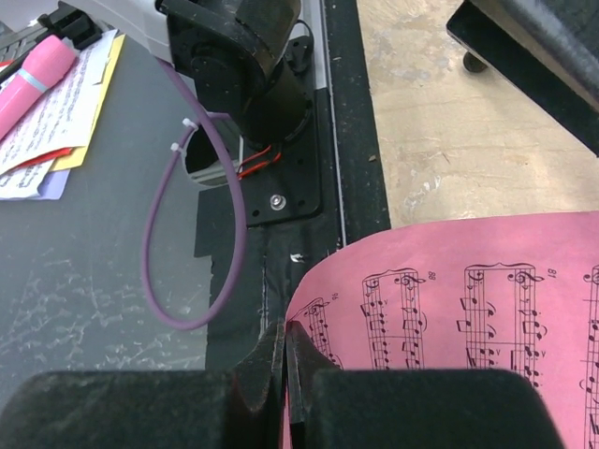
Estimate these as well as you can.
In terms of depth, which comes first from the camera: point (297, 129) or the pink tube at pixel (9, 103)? Point (297, 129) is closer.
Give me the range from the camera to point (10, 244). Roughly 452 mm.
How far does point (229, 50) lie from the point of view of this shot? 252 mm from the camera.
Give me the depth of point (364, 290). Roughly 159 mm from the viewpoint.
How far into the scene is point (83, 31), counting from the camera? 548 mm, roughly.
